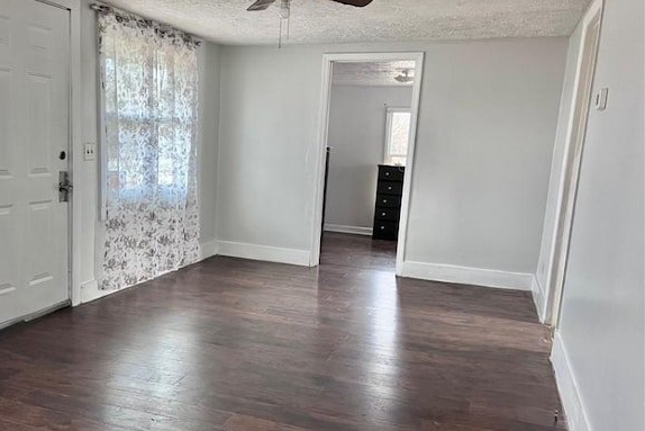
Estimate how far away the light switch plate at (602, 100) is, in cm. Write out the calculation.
Edges: (603, 87), (600, 110)
Actual span: about 11.4 cm
Span in pixels = sqrt((603 - 600)^2 + (110 - 87)^2) = 23 px
Focal length: about 540 px
Distance = focal length * actual span / span in pixels = 540 * 11.4 / 23 = 267.7 cm
